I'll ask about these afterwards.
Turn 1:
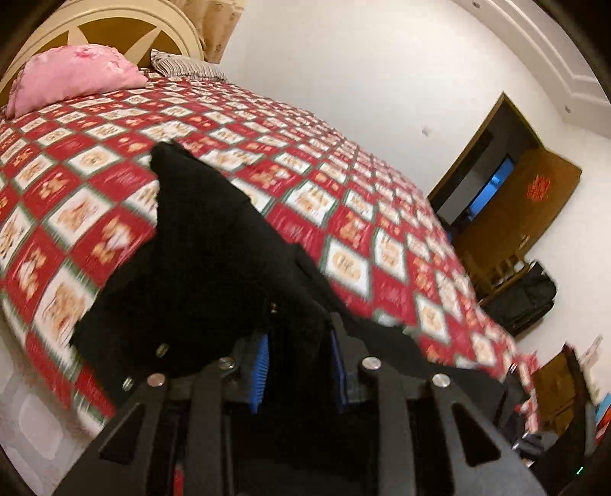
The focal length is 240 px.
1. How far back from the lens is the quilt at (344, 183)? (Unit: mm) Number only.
601
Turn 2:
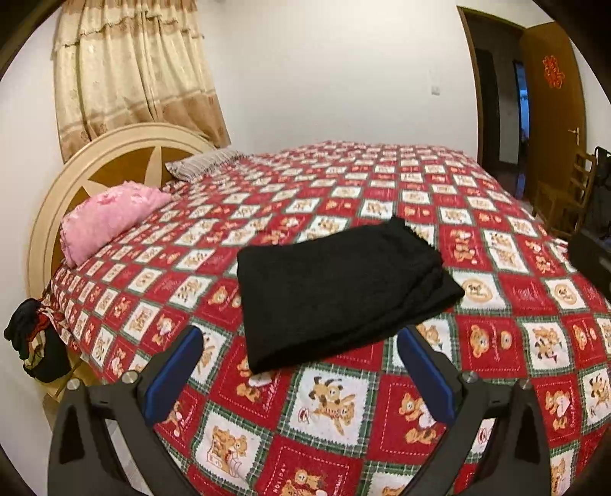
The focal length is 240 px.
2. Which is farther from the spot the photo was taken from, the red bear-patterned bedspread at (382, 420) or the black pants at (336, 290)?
black pants
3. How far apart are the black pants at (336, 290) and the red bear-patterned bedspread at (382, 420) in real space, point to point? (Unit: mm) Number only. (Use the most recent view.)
171
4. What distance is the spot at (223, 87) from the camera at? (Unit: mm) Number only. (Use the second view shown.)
1777
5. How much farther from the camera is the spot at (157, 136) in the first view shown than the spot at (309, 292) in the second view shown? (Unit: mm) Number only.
74
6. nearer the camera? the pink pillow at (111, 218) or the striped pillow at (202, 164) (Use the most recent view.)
pink pillow
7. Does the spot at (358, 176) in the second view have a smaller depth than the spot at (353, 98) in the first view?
yep
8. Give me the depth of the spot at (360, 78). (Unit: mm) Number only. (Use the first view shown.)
1635
